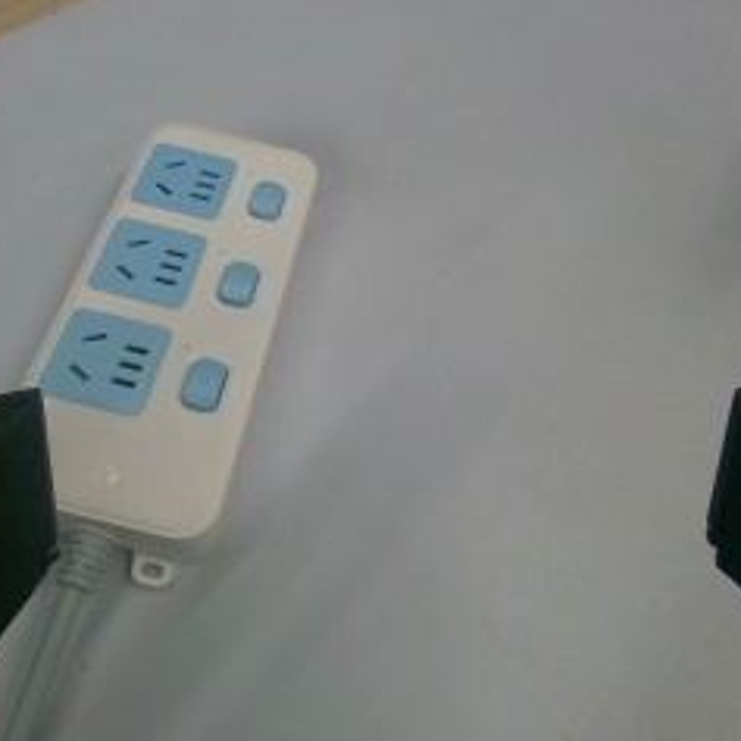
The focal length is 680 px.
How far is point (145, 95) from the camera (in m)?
0.327
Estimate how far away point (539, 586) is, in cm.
23.2
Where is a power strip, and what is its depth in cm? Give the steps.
Position in the image: (145, 370)
Opposite edges: (56, 321), (257, 379)
Span in pixels = √((257 − 56)² + (379 − 321)²) = 209 px
Physical span ≈ 7.0 cm
Distance from the camera = focal length × physical span ÷ span in pixels = 680 × 7.0 ÷ 209 = 22.8 cm
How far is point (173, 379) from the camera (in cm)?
22.0
